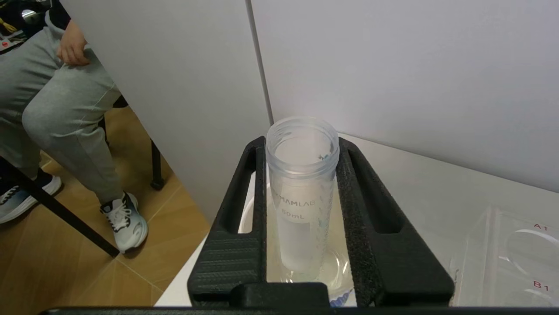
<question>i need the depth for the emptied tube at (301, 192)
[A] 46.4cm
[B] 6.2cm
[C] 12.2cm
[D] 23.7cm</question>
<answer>C</answer>
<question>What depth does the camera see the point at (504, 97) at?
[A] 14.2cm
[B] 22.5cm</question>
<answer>B</answer>
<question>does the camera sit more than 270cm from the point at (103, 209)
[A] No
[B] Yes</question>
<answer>A</answer>
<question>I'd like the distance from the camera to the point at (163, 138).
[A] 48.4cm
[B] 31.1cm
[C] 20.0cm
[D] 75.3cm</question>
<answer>D</answer>
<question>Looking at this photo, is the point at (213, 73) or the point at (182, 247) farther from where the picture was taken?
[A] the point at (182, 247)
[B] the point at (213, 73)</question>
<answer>A</answer>
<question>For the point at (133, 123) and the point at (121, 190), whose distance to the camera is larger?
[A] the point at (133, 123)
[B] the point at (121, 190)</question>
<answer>A</answer>
